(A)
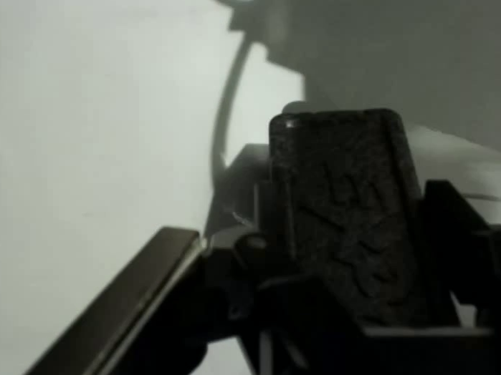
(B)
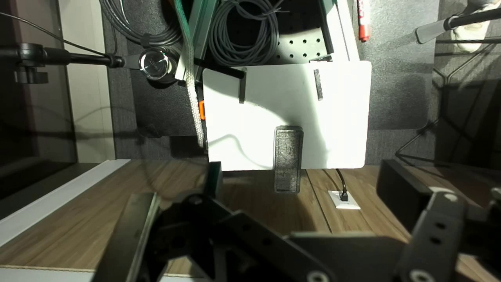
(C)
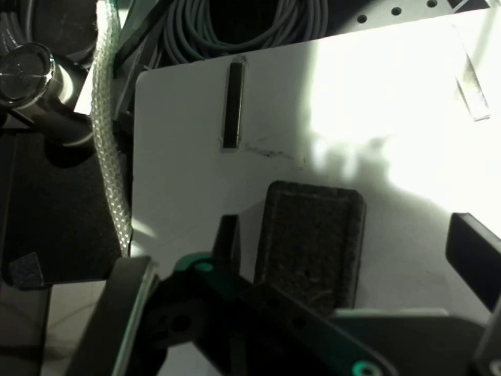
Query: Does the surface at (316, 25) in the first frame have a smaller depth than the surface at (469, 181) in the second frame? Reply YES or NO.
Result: YES
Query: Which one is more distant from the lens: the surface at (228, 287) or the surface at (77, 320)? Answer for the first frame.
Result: surface at (228, 287)
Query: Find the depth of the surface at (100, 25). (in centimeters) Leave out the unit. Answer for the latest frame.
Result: 29.7
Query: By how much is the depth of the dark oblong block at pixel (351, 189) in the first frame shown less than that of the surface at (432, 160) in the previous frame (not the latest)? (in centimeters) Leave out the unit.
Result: 135.0
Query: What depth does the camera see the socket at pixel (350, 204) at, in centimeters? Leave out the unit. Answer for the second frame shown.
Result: 108.2
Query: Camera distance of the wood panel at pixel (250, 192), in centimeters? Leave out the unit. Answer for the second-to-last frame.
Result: 118.0
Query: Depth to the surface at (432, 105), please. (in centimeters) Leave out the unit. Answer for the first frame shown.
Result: 24.6
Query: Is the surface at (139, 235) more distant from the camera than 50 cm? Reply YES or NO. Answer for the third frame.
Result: NO
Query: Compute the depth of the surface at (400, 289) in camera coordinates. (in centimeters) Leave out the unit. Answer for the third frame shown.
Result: 20.2
